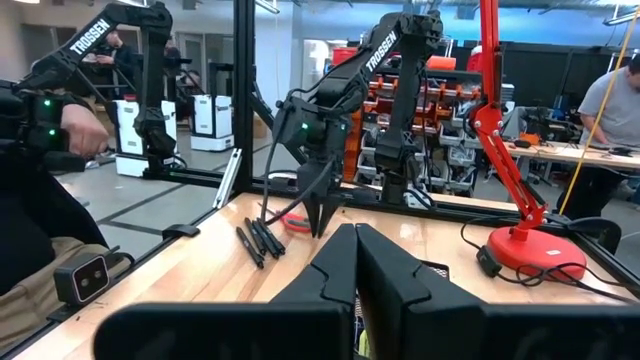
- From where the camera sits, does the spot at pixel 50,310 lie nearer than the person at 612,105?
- Yes
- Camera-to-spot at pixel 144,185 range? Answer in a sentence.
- The spot at pixel 144,185 sits 3.08 m from the camera.
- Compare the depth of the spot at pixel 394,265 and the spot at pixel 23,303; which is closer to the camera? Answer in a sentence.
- Out of the spot at pixel 394,265 and the spot at pixel 23,303, closest to the camera is the spot at pixel 394,265.
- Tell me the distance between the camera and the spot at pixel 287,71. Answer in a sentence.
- Seen from the camera, the spot at pixel 287,71 lies at a depth of 4.84 m.
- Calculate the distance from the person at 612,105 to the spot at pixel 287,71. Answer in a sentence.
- A string stretched from the person at 612,105 to the spot at pixel 287,71 would measure 3.83 m.
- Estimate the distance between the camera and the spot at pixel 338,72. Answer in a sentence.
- The spot at pixel 338,72 has a depth from the camera of 0.54 m.
